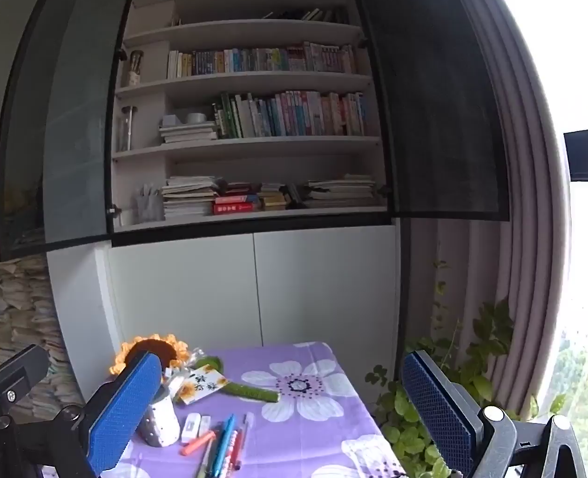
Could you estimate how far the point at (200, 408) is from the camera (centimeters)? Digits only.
46.8
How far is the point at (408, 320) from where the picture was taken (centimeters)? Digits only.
104.6
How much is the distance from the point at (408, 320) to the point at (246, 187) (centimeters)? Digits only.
82.6
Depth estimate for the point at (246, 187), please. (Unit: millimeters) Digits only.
1090
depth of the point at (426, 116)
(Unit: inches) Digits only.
30.8
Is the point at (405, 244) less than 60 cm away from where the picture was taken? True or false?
False
